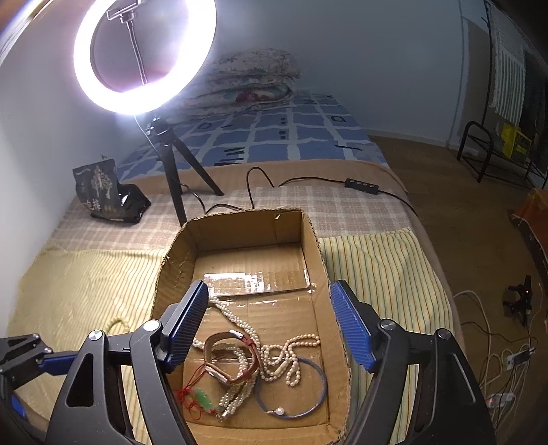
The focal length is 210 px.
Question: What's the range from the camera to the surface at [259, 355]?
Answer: About 18 cm

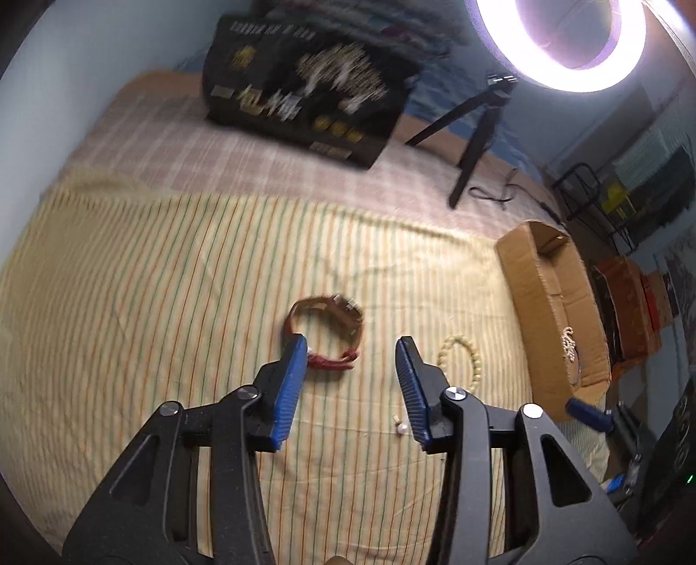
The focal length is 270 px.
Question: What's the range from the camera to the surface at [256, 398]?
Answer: About 8 cm

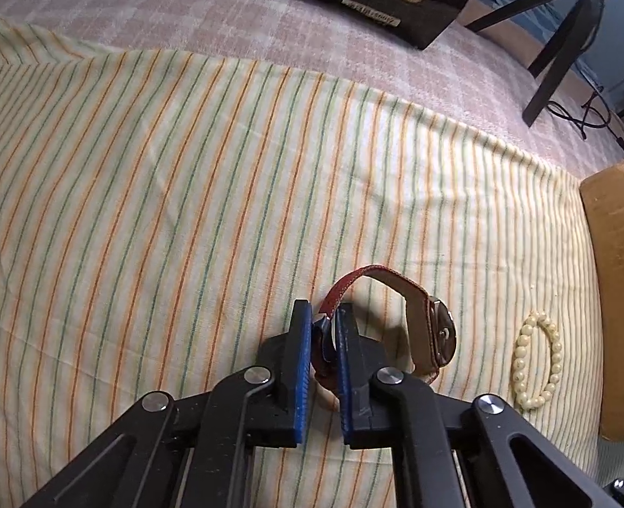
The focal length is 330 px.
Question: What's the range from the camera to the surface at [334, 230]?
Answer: About 15 cm

